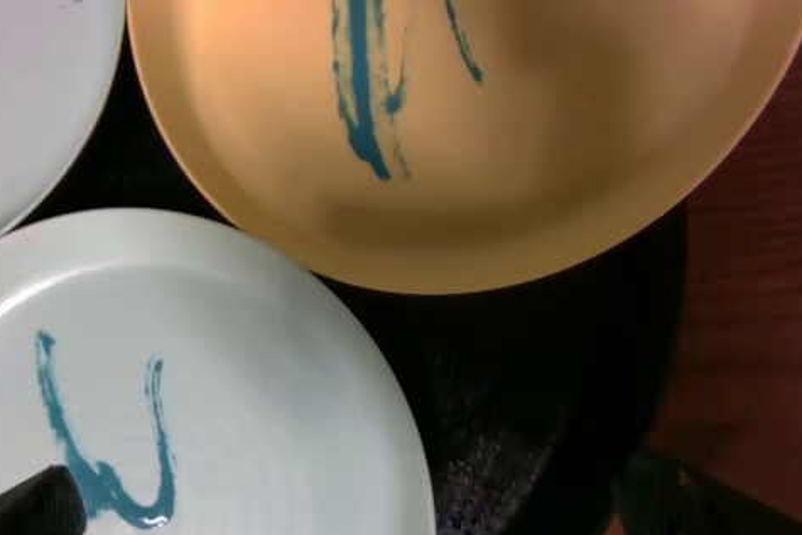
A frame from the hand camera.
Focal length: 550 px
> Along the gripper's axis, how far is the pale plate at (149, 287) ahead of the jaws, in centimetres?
About 9.0 centimetres
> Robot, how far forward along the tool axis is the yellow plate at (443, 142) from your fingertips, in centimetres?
About 10.0 centimetres
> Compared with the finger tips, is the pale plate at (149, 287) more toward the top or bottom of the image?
Top
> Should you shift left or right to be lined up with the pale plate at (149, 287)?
Left
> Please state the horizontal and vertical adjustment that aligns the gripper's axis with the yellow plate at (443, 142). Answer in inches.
Right by 1.3 inches, up by 1.8 inches
